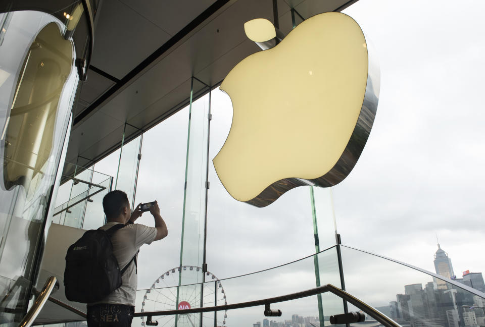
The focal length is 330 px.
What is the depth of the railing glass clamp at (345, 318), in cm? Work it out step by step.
Edges: (329, 320), (365, 315)
Actual size ≈ 17.0 cm
Apparent size = √((365 - 329)² + (320 - 315)²) = 36 px
Depth = focal length · actual size / apparent size = 330 · 17.0 / 36 = 155.8 cm
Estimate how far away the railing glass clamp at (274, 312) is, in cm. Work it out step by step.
Edges: (263, 312), (282, 312)
Actual size ≈ 11.4 cm
Apparent size = 282 - 263 = 19 px
Depth = focal length · actual size / apparent size = 330 · 11.4 / 19 = 198.0 cm
